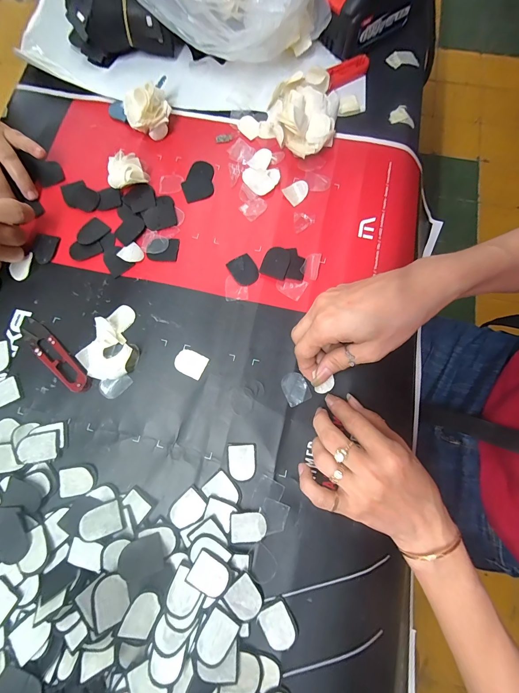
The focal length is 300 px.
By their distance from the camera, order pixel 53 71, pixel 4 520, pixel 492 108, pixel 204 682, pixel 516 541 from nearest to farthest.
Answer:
pixel 204 682 → pixel 4 520 → pixel 516 541 → pixel 53 71 → pixel 492 108

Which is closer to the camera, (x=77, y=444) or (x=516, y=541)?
(x=77, y=444)

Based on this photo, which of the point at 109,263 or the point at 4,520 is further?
the point at 109,263

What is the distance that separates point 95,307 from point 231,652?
12.92 inches

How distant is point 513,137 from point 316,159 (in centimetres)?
147.4

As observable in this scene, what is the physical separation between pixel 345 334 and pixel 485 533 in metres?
0.318

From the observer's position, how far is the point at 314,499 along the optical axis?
234mm

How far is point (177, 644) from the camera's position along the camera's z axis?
22.9cm

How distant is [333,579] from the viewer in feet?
0.840

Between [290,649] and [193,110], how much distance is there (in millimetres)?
561

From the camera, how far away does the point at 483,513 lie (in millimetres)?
345

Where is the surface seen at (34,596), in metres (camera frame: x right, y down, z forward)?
(-0.180, 0.199, 0.240)

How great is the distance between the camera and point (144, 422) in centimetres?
28.8

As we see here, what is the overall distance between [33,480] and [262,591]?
0.223m

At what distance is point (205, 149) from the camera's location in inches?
14.11

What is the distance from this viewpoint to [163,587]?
0.793 feet

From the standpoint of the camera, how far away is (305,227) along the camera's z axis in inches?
13.03

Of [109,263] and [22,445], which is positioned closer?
[22,445]

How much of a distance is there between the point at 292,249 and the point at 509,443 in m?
0.305

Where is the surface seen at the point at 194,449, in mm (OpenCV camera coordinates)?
(-61, 97, 283)

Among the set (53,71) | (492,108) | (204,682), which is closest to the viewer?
(204,682)

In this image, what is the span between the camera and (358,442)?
0.243m

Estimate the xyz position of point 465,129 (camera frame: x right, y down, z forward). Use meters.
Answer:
(0.865, -0.910, 1.263)
